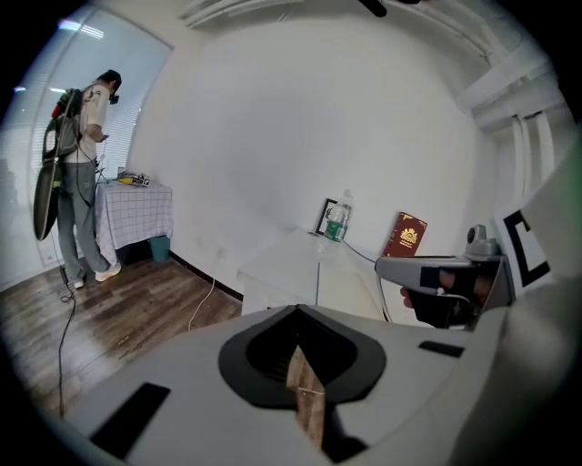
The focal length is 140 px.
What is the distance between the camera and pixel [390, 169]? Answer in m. 0.595
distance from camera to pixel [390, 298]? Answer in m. 0.284
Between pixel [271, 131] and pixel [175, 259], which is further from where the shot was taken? pixel [175, 259]
